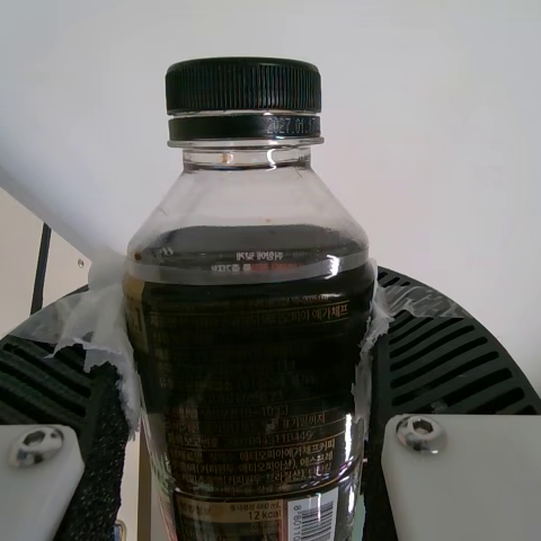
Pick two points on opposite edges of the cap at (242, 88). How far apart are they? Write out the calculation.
Physical size ≈ 1.6 cm
Opposite edges: (242, 58), (244, 138)
Apparent size = √((244 - 242)² + (138 - 58)²) = 80 px
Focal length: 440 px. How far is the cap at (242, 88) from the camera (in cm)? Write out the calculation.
Distance = focal length · physical size / apparent size = 440 · 1.6 / 80 = 8.8 cm
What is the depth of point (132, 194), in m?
0.67
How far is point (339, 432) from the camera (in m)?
0.10
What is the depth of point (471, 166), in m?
0.65
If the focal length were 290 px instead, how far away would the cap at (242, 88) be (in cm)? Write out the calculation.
Distance = focal length · physical size / apparent size = 290 · 1.6 / 80 = 5.8 cm
